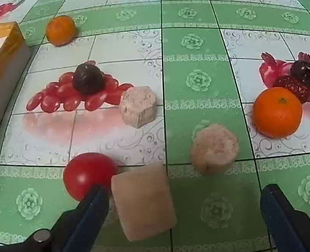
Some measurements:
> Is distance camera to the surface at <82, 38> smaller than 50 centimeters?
Yes.
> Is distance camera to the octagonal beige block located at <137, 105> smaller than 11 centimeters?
No.
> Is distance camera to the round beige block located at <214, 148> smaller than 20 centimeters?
Yes.
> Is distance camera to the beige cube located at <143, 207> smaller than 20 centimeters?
Yes.
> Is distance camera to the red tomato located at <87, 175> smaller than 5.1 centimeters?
No.
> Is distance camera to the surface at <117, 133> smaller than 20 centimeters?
Yes.
